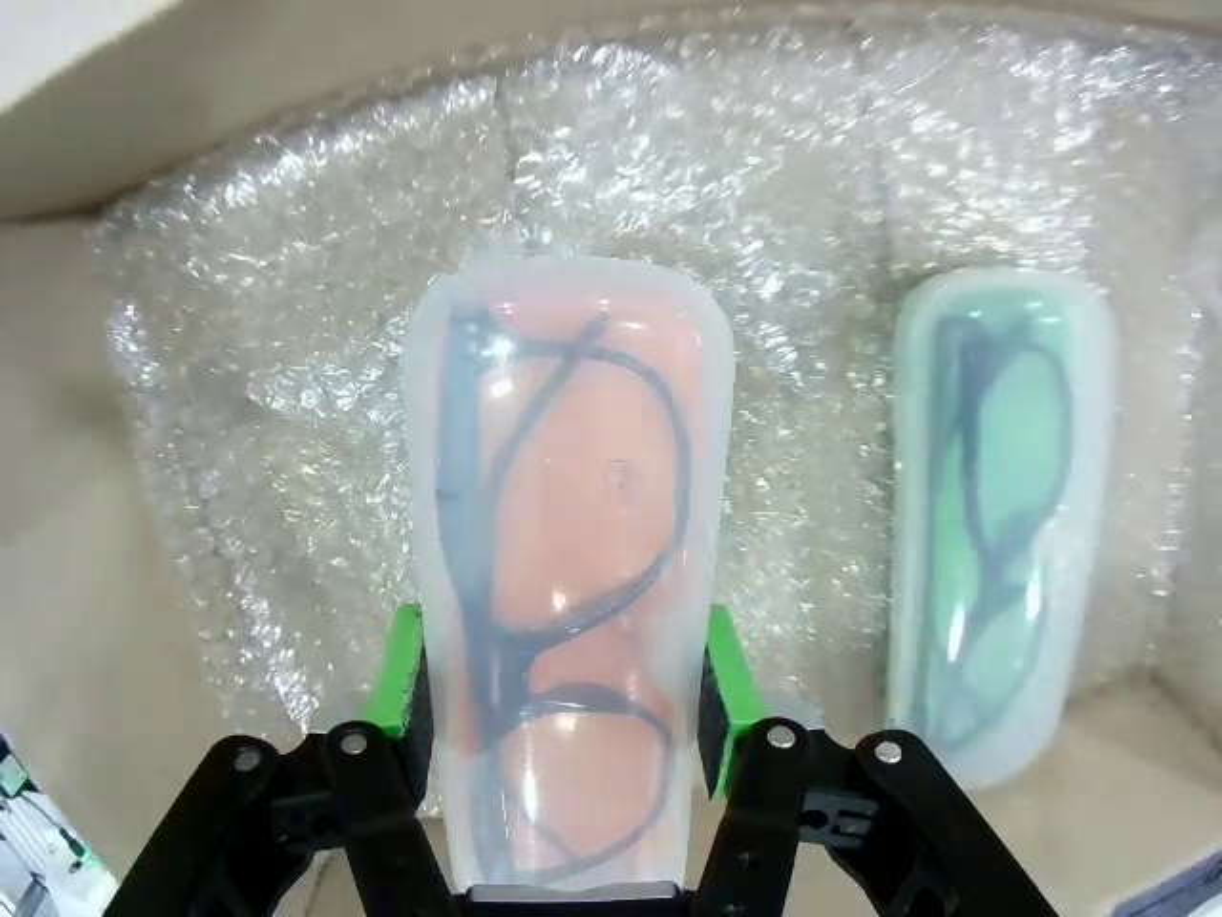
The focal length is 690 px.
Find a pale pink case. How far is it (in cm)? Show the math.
Position in the image: (568, 575)
Edges: (418, 579), (714, 563)
Span in pixels = √((714 - 418)² + (579 - 563)²) = 296 px
True span ≈ 6.0 cm
Depth = focal length × true span / span in pixels = 690 × 6.0 / 296 = 14.0 cm
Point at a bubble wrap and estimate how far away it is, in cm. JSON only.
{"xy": [764, 191], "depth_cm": 16.4}
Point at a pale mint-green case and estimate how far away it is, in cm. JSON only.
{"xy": [984, 554], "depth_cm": 16.6}
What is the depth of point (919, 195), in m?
0.16
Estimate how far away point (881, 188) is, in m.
0.16
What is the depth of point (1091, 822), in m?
0.17
